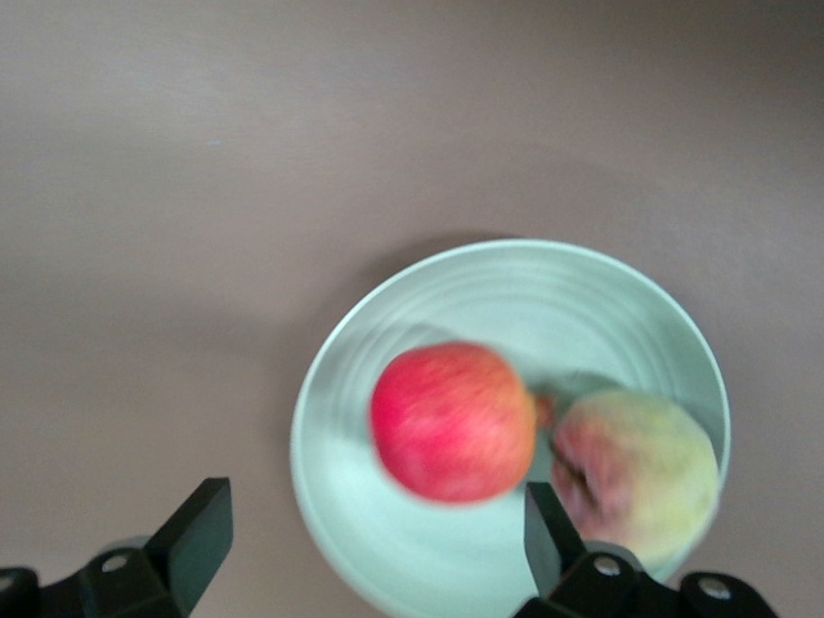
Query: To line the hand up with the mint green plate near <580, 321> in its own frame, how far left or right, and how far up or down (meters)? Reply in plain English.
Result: To line the gripper up with the mint green plate near <580, 321> in its own frame, it should move 0.098 meters right and 0.043 meters up.
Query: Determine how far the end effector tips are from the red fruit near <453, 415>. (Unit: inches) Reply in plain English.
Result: The straight-line distance between the gripper tips and the red fruit near <453, 415> is 2.0 inches.
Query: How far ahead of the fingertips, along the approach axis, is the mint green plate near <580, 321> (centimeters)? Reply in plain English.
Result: For the fingertips to be even with the mint green plate near <580, 321>, the arm must advance 10.0 centimeters.
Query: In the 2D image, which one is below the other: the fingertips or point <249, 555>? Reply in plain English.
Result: In the 2D image, point <249, 555> is below the fingertips.
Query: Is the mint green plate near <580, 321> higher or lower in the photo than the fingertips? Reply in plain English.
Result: In the photo, the mint green plate near <580, 321> appears higher than the fingertips.
